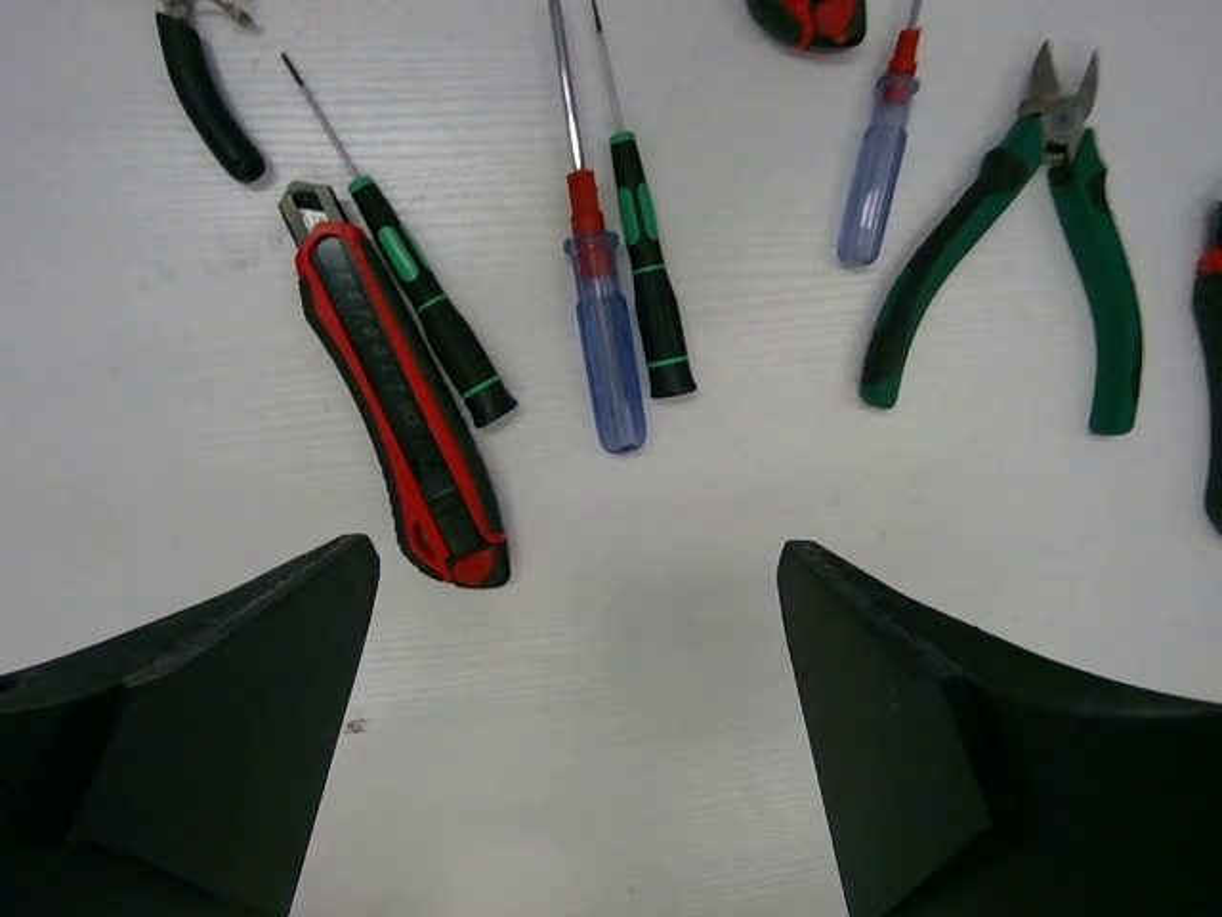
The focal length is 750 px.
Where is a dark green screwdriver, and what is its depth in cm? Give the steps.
Location: (436, 316)
Opposite edges: (282, 53), (498, 417)
Size in the image = √((498 − 282)² + (417 − 53)²) = 423 px
Real size ≈ 14.7 cm
Distance = focal length × real size / size in the image = 750 × 14.7 / 423 = 26.1 cm
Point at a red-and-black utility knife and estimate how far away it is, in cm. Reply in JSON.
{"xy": [398, 411], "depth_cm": 27.1}
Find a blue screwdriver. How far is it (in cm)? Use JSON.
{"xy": [608, 335], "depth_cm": 27.4}
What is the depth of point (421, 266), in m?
0.266
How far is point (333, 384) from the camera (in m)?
0.279
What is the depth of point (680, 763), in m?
0.321
